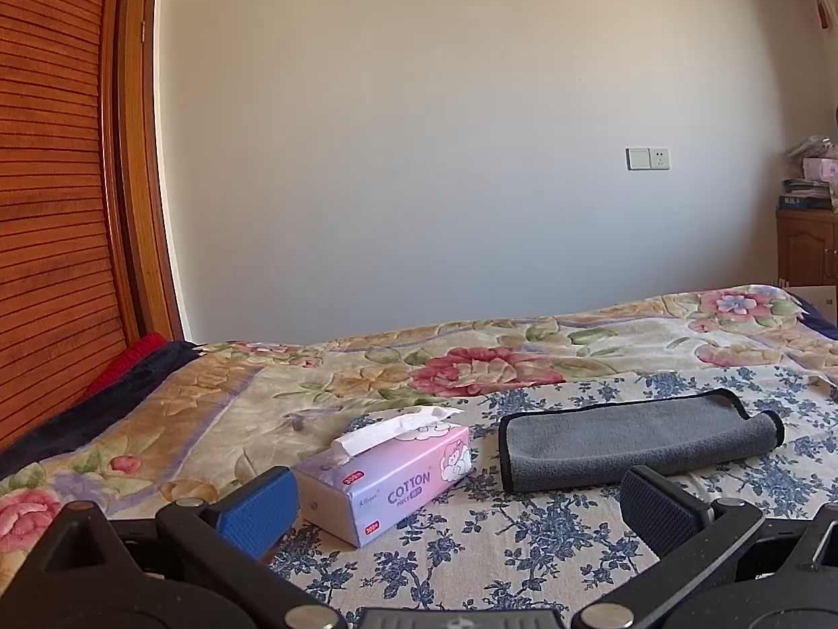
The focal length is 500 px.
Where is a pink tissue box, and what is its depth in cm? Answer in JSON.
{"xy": [390, 480], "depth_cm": 41.0}
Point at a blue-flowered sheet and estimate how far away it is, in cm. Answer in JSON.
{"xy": [524, 534], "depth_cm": 39.2}
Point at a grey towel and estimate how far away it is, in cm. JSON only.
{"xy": [632, 436], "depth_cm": 52.1}
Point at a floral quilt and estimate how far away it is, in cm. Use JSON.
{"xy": [458, 359], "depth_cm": 95.9}
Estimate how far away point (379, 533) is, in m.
0.404
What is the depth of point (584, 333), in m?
1.024
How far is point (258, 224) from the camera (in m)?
1.799
